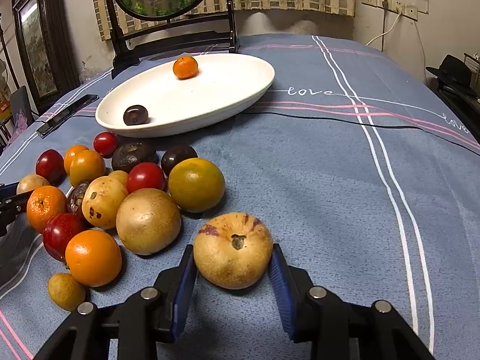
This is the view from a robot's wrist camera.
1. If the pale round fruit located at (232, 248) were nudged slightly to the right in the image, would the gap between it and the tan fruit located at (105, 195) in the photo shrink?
no
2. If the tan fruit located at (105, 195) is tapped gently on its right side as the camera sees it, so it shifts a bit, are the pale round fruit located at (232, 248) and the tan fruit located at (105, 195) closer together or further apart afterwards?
further apart
